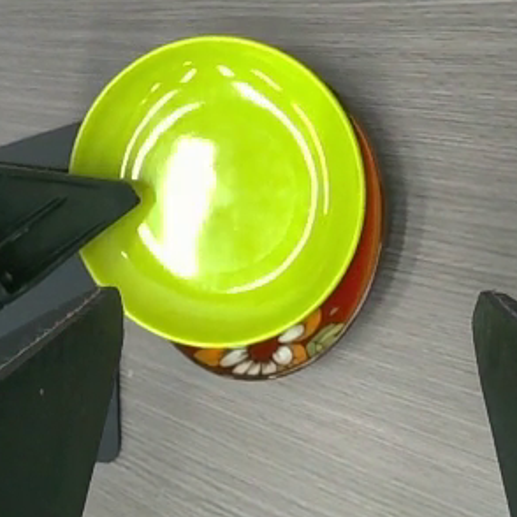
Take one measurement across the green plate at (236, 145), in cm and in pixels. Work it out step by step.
Physical size ≈ 14.8 cm
Edge pixels: (201, 37), (239, 346)
Size in pixels = √((239 - 201)² + (346 - 37)²) = 311 px
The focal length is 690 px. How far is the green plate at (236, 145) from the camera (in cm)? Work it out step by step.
Depth = focal length × physical size / size in pixels = 690 × 14.8 / 311 = 32.8 cm
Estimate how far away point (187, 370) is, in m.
0.386
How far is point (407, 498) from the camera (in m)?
0.310
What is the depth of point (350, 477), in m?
0.326
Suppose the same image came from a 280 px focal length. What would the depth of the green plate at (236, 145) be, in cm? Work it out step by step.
Depth = focal length × physical size / size in pixels = 280 × 14.8 / 311 = 13.3 cm
